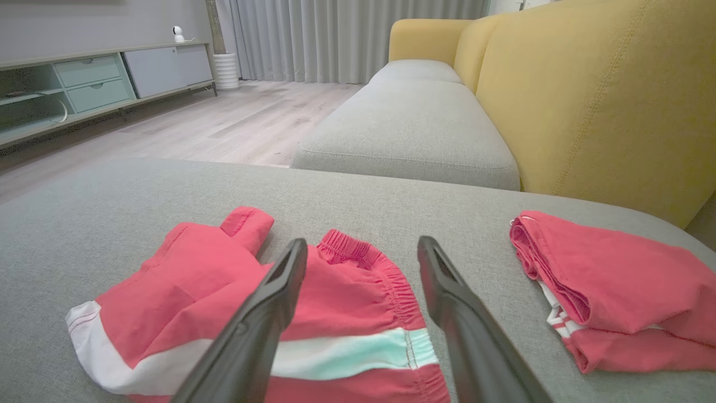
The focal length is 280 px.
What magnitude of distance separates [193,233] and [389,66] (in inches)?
93.34

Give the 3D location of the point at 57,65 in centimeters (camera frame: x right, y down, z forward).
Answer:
(-175.7, -92.3, 148.8)

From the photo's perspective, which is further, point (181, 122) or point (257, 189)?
point (181, 122)

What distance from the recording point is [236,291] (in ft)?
0.569

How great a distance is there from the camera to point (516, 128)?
0.736 m

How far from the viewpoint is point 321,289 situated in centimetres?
15.5

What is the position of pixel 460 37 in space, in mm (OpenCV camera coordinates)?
(859, -1579, 2298)

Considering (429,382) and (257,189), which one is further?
(257,189)

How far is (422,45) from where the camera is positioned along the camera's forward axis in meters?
2.426

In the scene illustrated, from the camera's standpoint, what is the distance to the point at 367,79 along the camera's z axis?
3.459 metres

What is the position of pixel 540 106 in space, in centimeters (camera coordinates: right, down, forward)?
(41.3, -26.8, 61.5)

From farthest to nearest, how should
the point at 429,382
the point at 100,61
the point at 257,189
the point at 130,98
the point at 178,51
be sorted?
1. the point at 178,51
2. the point at 130,98
3. the point at 100,61
4. the point at 257,189
5. the point at 429,382

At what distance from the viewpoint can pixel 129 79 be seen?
192.2cm

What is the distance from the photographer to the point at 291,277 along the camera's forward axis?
0.285 feet

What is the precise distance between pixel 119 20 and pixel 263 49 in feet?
5.605

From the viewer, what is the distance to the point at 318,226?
0.320 metres

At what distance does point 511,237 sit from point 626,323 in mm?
123

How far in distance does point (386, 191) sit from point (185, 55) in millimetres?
2875

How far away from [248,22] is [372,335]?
14.233 ft

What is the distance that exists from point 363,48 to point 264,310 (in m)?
3.853

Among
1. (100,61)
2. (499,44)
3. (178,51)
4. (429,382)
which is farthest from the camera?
(178,51)

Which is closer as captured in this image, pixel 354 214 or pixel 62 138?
pixel 354 214

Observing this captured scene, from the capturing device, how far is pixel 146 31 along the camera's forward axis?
227.7 centimetres
